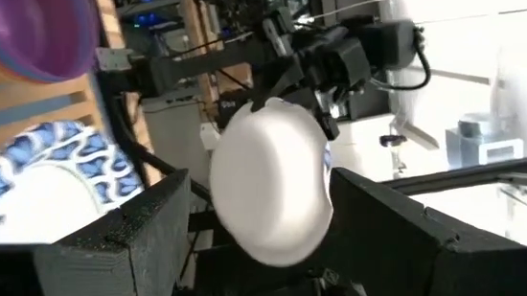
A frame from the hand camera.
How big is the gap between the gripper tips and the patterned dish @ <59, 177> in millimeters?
The patterned dish @ <59, 177> is 227 mm away.
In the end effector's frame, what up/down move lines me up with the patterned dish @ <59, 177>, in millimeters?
It's 76 mm down in the gripper's frame.
